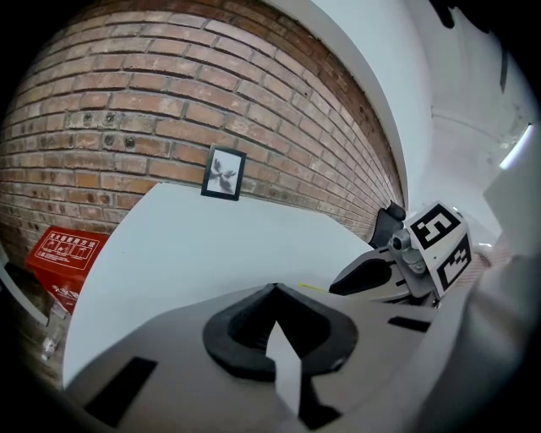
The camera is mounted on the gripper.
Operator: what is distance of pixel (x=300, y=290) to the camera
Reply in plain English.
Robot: The camera is separated from pixel (x=300, y=290) by 9.1cm.
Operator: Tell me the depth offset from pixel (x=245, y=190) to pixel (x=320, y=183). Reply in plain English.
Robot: Along the depth axis, pixel (x=320, y=183) lies beyond pixel (x=245, y=190) by 14.5cm.
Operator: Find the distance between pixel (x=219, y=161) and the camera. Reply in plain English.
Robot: The photo places pixel (x=219, y=161) at a depth of 33.3cm.
